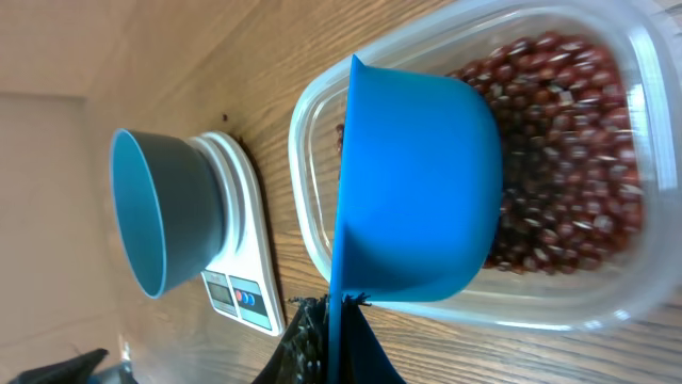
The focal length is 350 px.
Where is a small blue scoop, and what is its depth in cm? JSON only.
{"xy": [420, 185], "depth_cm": 10.0}
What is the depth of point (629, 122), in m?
0.114
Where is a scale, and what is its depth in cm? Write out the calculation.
Pixel: (238, 275)
Opposite edges: (212, 132), (248, 325)
Size in pixels = sqrt((248 - 212)^2 + (325 - 132)^2) = 196 px
Actual size ≈ 21.7 cm
Depth = focal length * actual size / size in pixels = 350 * 21.7 / 196 = 38.8 cm
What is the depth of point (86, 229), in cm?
96.1
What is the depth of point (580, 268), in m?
0.125
